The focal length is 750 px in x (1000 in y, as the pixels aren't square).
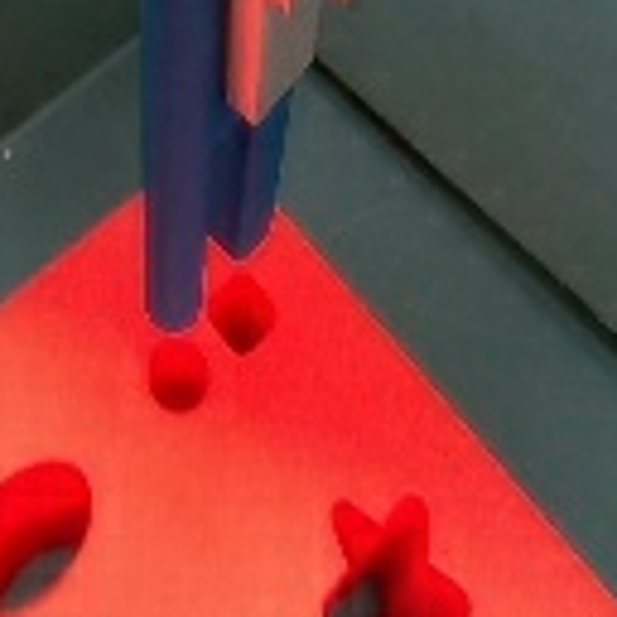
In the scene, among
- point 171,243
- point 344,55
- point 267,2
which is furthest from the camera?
point 344,55

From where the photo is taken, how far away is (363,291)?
301mm

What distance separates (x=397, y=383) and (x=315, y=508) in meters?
0.039

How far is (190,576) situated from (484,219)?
0.607 ft

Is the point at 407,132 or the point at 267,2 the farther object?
the point at 407,132

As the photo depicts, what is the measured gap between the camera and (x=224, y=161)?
169 millimetres

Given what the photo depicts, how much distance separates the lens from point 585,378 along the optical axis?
11.91 inches

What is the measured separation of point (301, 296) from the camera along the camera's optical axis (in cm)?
23.5

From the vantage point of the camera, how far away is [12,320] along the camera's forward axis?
0.213 m

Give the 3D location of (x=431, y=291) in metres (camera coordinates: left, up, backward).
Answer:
(-0.047, 0.006, -0.307)

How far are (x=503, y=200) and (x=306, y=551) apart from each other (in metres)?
0.157

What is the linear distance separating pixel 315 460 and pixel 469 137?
0.147 meters

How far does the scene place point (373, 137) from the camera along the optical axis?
33.6 cm

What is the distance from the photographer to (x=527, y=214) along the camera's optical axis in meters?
0.310

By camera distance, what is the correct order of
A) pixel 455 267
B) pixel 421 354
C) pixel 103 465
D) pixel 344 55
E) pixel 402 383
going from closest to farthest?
pixel 103 465 → pixel 402 383 → pixel 421 354 → pixel 455 267 → pixel 344 55

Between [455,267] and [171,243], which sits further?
[455,267]

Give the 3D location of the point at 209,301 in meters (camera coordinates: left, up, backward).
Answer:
(0.030, 0.002, -0.230)

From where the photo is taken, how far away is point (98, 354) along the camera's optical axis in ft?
0.703

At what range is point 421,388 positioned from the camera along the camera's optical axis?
0.753 feet

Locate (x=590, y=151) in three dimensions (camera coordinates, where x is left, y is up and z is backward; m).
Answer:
(-0.105, 0.045, -0.300)

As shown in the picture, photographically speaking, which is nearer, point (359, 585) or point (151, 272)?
point (151, 272)

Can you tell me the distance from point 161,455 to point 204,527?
0.062 feet

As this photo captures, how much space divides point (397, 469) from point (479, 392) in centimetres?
8.3
